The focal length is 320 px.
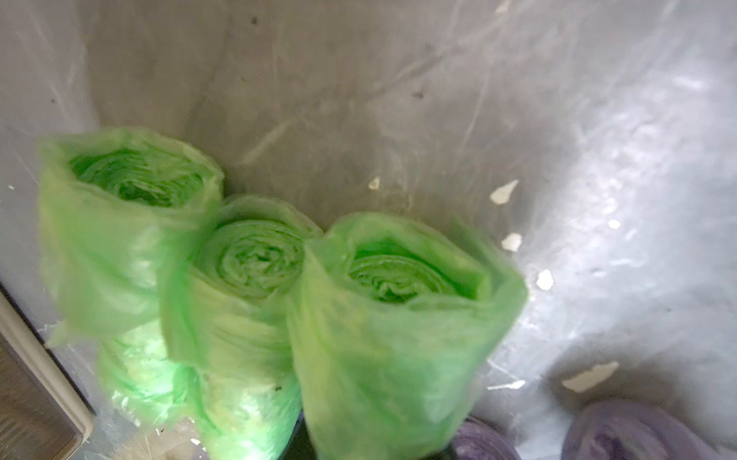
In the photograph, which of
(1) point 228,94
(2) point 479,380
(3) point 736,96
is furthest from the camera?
(2) point 479,380

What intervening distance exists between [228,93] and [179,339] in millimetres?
61

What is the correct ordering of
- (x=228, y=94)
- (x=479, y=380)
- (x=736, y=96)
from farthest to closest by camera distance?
1. (x=479, y=380)
2. (x=228, y=94)
3. (x=736, y=96)

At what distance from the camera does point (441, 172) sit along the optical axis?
0.08 meters

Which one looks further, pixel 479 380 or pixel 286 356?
pixel 479 380

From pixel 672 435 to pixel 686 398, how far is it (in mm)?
20

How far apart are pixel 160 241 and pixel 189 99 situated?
0.04 m

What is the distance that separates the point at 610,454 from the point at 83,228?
5.47 inches

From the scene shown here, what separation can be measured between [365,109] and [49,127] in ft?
0.39

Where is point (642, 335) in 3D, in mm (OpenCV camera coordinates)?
(72, 26, 84)

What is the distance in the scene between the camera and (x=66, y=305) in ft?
0.26

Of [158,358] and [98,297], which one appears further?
[158,358]

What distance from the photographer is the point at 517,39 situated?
62 mm

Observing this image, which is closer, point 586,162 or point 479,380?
point 586,162

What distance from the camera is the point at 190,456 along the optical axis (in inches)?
9.55

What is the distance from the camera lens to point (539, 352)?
0.10 meters

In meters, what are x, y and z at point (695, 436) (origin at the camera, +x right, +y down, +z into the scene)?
(0.077, 0.046, 0.075)

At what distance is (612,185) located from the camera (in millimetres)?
69

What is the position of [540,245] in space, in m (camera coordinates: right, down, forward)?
(0.043, 0.004, 0.080)

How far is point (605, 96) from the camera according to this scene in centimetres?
6.2

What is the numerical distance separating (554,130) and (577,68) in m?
0.01

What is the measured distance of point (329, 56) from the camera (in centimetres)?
7.3

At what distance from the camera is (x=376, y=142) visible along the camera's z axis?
0.08 m
